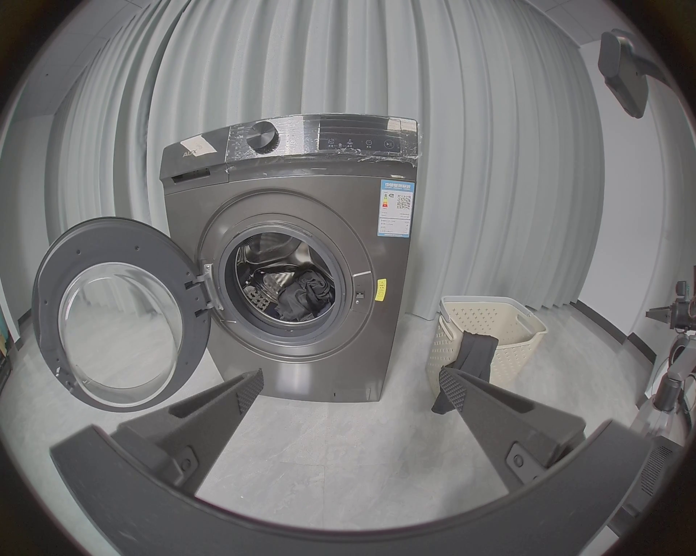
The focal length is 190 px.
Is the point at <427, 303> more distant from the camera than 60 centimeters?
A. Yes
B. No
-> A
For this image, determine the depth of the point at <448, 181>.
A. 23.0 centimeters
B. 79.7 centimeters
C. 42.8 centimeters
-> B
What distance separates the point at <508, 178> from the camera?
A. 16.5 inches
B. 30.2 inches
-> B
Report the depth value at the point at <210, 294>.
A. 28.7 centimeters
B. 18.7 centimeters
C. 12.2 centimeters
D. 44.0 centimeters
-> D
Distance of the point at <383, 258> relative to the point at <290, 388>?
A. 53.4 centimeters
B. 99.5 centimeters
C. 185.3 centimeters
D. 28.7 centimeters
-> A
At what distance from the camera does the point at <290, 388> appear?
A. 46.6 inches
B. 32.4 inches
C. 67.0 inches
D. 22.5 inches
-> D
